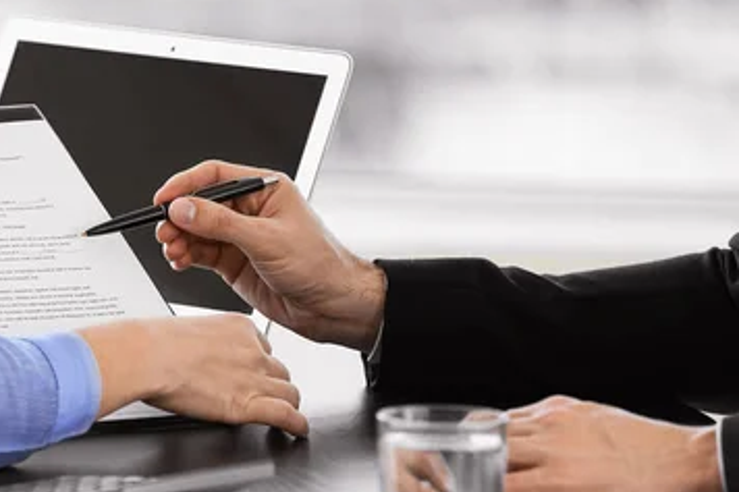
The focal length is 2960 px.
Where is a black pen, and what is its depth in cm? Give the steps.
Position in the image: (162, 208)
Opposite edges: (81, 235), (275, 177)
Span in the image = √((275 − 81)² + (235 − 177)²) = 202 px
Physical span ≈ 13.6 cm
Distance = focal length × physical span ÷ span in the image = 2960 × 13.6 ÷ 202 = 199.3 cm
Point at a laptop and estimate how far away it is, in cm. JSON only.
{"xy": [169, 115], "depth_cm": 223.4}
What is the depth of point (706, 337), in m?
2.03
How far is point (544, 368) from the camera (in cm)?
200.9
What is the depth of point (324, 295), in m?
2.04
